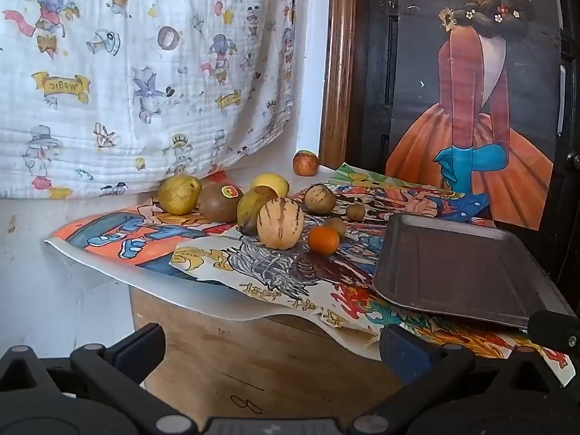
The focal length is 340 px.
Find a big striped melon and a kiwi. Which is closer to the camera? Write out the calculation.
Big striped melon: pixel (281, 219), depth ≈ 32.3 cm
Kiwi: pixel (218, 201), depth ≈ 39.2 cm
Depths: 32.3 < 39.2
Closer to the camera: big striped melon
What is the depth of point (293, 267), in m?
0.291
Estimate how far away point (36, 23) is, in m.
0.208
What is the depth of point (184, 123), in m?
0.439
